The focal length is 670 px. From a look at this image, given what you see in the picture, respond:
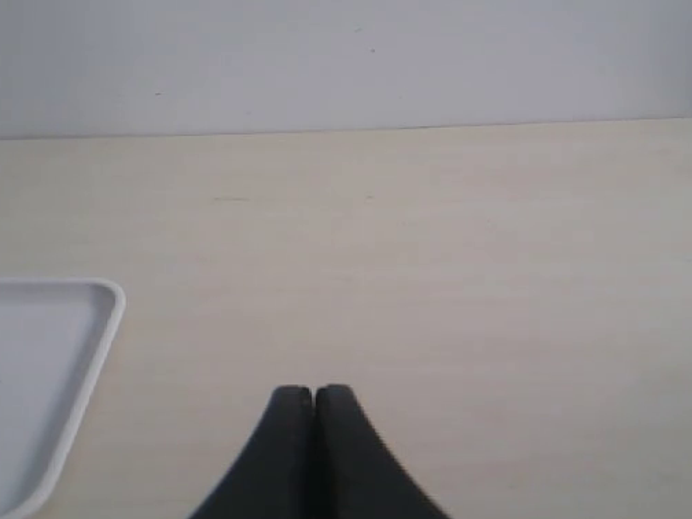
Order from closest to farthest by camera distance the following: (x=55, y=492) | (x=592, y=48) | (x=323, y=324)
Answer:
(x=55, y=492) → (x=323, y=324) → (x=592, y=48)

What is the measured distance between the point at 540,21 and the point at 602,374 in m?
0.349

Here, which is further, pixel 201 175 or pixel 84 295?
pixel 201 175

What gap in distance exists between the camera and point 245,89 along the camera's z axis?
0.616 m

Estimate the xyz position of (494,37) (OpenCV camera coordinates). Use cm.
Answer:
(13.1, -19.5, 60.4)

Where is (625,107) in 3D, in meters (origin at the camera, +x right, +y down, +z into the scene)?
(0.261, -0.143, 0.654)

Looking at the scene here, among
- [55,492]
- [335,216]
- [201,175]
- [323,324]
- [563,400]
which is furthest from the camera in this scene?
[201,175]

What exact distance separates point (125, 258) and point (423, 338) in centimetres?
21.3

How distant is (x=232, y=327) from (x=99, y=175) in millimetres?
241

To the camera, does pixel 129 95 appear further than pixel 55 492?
Yes

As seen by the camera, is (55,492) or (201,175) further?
(201,175)

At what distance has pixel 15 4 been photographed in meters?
0.559

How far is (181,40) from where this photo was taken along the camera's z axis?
58.6cm

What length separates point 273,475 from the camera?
0.283 feet

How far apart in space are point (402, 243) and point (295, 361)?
5.53 inches

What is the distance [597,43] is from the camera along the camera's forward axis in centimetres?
61.4

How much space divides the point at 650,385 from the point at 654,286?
0.095m

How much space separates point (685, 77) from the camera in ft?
2.099

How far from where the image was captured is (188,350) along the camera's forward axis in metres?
0.387

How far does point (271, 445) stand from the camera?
9.4 centimetres

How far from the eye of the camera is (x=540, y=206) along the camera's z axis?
0.528 metres

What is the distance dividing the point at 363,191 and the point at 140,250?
7.17 inches

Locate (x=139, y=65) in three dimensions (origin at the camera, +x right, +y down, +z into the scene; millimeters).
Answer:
(-185, -174, 597)
